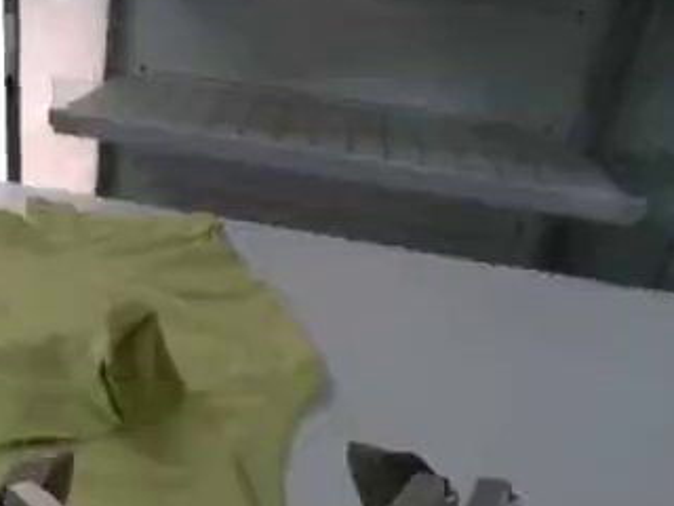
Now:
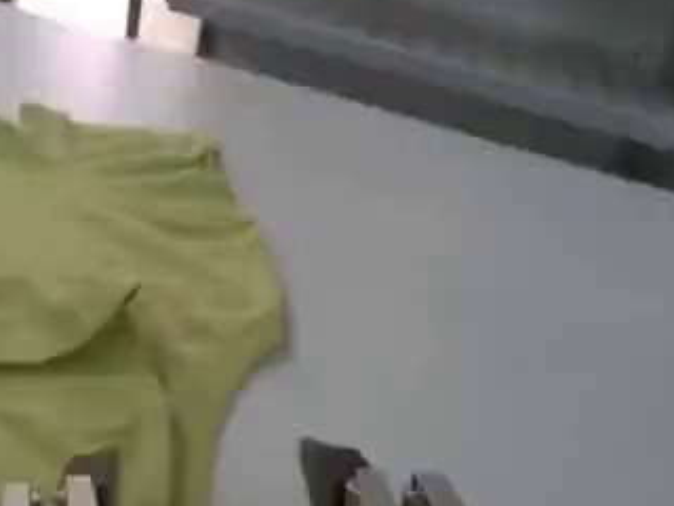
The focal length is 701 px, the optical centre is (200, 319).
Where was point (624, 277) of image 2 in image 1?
[647, 435]
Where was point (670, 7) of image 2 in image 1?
[572, 78]
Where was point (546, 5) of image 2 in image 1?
[450, 88]
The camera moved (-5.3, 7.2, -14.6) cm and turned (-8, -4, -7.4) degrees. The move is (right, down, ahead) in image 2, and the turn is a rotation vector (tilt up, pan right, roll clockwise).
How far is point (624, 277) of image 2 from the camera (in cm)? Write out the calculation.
In image 1: (647, 435)
Lens distortion: small
Corrected for the turn = (647, 435) rotated by (8, 4, 7.4) degrees = (696, 401)
Disparity in y = 401 − 277 = 124 px
Pixels from centre = 401 − 319 = 82 px
Depth = (focal length × move down − pixels from centre × move ahead) / disparity = (701 × 7.2 − 82 × (-14.6)) / 124 = (5047.2 − (-1197.2)) / 124 = 6244.4 / 124 = 50.4 cm
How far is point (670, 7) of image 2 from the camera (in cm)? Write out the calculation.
In image 1: (572, 78)
Lens distortion: too large to triangulate
Estimated depth ≈ 129.0 cm
